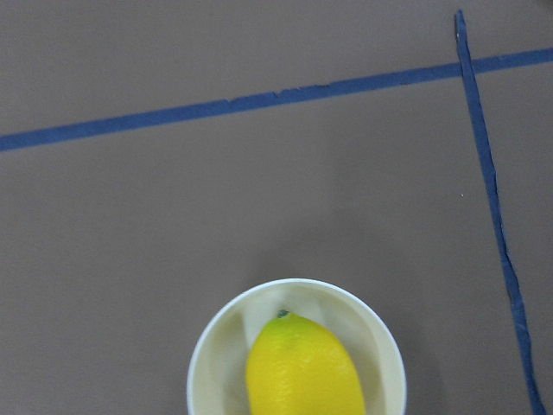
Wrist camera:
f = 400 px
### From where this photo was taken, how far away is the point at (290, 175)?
around 27.1 cm

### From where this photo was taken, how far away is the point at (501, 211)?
around 27.8 cm

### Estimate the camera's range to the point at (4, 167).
around 25.9 cm

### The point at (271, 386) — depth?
around 21.6 cm

